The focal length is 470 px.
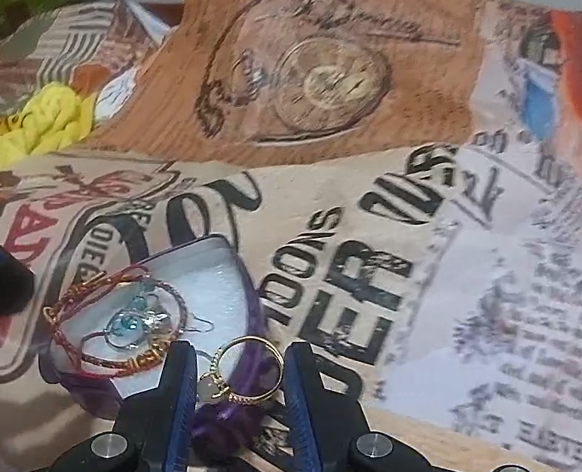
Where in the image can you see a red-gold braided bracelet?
(90, 348)

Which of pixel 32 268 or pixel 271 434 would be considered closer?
pixel 271 434

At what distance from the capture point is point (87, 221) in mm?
255

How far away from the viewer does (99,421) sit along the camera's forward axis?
0.186 meters

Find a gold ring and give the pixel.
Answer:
(243,370)

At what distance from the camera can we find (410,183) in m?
0.282

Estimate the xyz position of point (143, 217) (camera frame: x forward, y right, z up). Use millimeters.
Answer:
(264, -86, 11)

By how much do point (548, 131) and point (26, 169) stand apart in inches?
20.57

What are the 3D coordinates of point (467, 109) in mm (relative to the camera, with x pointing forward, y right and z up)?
(388, 160, 112)

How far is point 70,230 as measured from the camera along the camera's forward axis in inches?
9.87

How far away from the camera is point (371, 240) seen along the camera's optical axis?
243 mm

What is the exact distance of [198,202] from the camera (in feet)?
0.932

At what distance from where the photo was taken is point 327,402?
9.6cm

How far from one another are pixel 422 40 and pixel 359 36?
0.235 feet

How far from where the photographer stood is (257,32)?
49.0cm

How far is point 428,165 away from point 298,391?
0.820ft

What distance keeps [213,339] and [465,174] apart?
21.7 cm

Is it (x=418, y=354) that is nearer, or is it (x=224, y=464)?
(x=224, y=464)
